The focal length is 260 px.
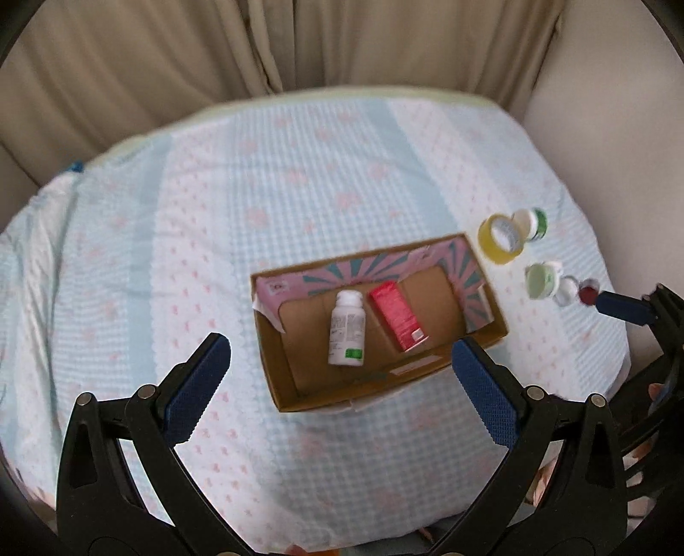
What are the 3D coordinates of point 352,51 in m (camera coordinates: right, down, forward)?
(0.031, -0.630, 0.586)

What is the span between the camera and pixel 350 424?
0.324 metres

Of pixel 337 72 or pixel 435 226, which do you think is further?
pixel 337 72

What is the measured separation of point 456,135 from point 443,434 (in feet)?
2.250

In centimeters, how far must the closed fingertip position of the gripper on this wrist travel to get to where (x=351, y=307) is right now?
24.6

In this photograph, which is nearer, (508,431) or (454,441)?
(508,431)

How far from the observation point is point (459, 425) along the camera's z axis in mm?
324

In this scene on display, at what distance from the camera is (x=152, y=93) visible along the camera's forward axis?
0.494m

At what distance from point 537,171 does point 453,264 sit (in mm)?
505

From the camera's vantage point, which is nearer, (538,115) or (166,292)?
(166,292)

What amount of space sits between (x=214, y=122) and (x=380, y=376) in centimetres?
71.4

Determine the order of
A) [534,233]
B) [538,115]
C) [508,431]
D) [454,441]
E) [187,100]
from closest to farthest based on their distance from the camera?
[508,431] → [454,441] → [534,233] → [187,100] → [538,115]

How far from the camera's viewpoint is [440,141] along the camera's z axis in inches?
22.74

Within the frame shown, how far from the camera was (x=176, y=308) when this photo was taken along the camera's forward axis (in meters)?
0.376

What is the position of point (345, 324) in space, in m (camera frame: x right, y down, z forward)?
(0.005, 0.082, 0.361)

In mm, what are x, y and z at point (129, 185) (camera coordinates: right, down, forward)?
(-537, -204, 481)

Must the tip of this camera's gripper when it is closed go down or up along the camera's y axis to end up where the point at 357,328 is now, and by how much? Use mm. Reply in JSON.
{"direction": "down", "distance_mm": 53}

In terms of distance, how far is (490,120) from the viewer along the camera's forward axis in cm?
66.5

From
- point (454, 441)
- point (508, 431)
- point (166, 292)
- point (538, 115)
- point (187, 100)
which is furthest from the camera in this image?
point (538, 115)

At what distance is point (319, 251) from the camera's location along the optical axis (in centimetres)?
43.3

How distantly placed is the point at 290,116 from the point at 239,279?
0.441m

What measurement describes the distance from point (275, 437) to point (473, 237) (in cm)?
48.8

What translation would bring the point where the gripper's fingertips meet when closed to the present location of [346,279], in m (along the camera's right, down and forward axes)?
(0.007, -0.016, 0.261)

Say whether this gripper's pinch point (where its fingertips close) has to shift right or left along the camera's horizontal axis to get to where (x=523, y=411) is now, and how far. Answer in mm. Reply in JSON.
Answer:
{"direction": "right", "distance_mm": 54}

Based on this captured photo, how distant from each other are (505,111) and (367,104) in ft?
1.867

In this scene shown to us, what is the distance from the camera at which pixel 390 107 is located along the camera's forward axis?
2.054 ft

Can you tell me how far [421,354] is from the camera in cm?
37.6
